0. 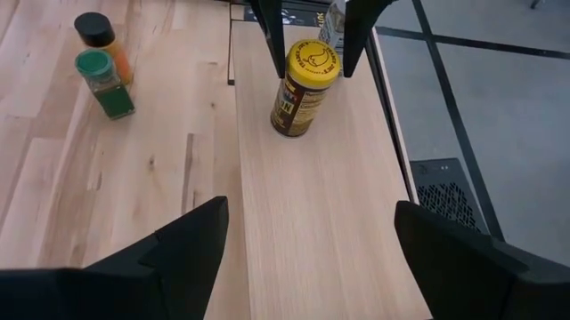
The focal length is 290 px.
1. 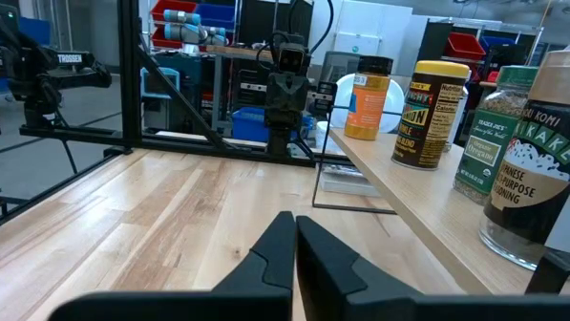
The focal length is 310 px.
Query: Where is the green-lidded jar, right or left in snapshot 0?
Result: Left.
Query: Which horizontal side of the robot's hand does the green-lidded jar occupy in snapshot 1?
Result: Right.
